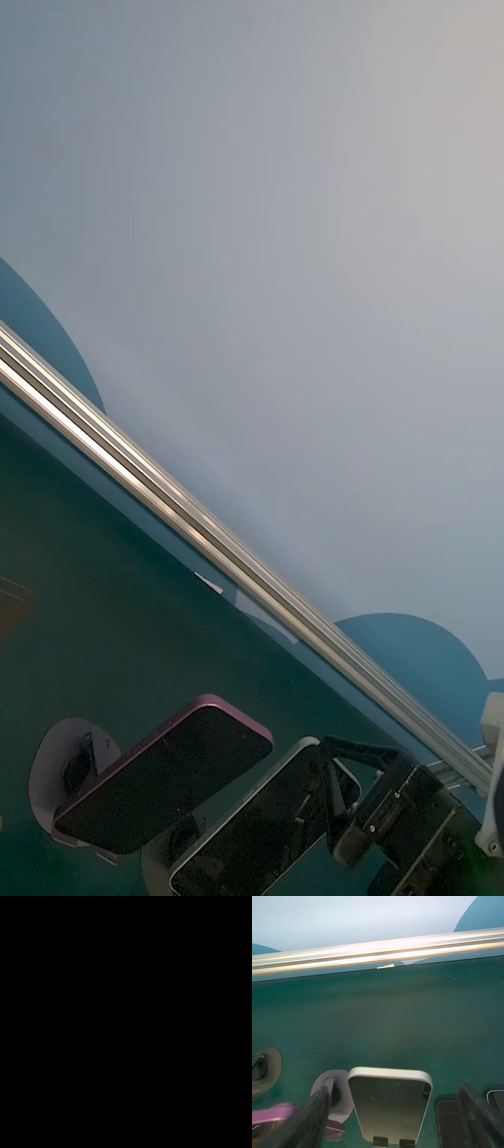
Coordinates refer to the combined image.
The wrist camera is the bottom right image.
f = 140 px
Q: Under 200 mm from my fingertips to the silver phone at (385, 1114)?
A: Yes
